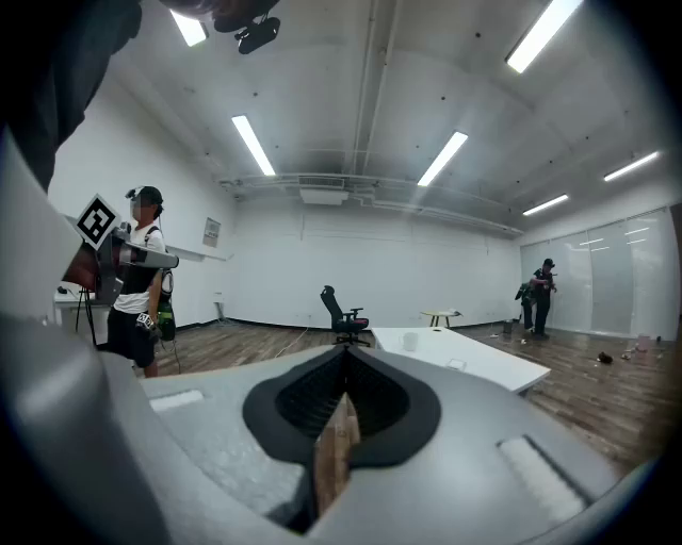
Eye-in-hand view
- straight-line distance the spot at pixel (223, 278) to the cup at pixel (410, 342): 3.88m
- depth to the cup at pixel (410, 342): 0.72m
- viewer distance to the spot at pixel (288, 213): 3.33m
- the spot at pixel (246, 274) depth (from camera): 3.24m
- the spot at pixel (423, 264) observed depth: 3.41m
- camera range to the spot at pixel (340, 306): 3.29m
- 3D dist the spot at pixel (303, 188) to the spot at pixel (246, 274): 2.17m
- range to the spot at pixel (303, 188): 2.66m
